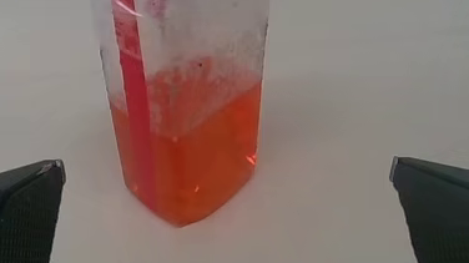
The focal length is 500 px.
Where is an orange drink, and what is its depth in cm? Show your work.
Location: (190, 142)
Opposite edges: (96, 28), (267, 28)
Size in the image = 267 − 96 = 171 px
Physical size ≈ 6.1 cm
Depth = focal length × physical size ÷ size in the image = 500 × 6.1 ÷ 171 = 17.8 cm
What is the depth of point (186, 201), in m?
0.20
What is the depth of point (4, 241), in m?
0.07
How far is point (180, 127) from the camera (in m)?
0.17
